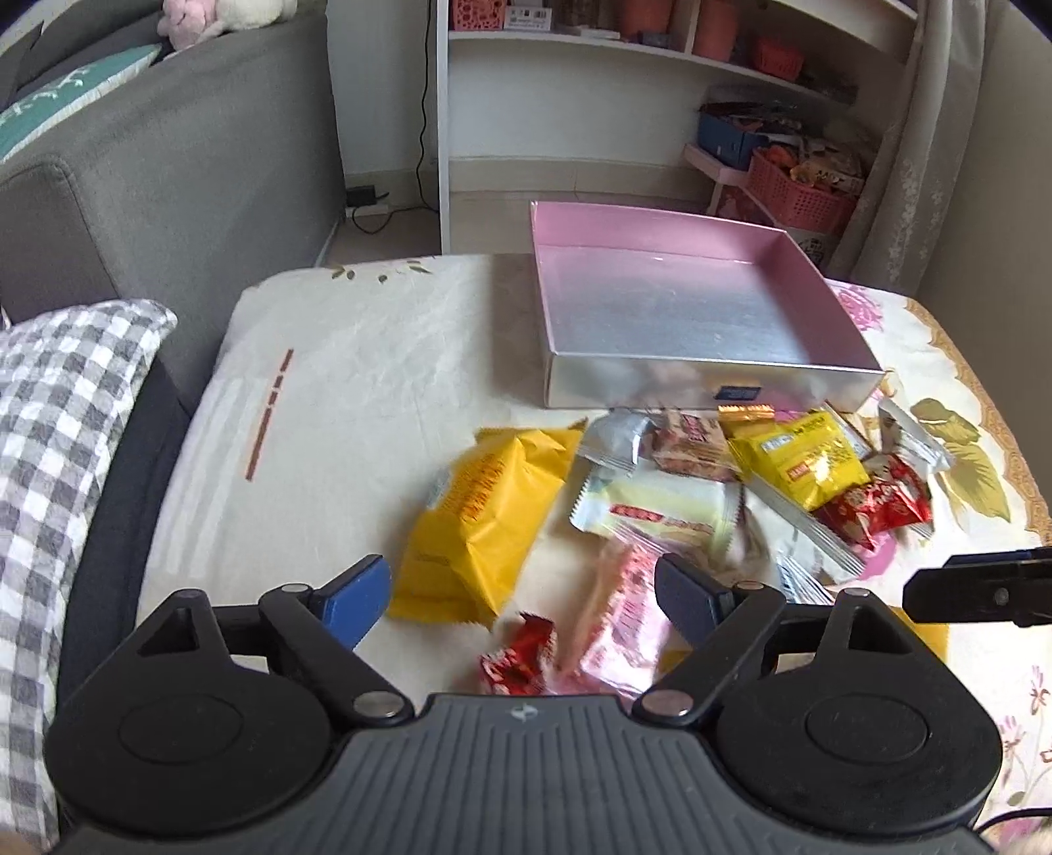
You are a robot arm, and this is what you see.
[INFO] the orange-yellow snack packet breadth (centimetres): 4.8
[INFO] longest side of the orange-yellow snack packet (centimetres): 9.9
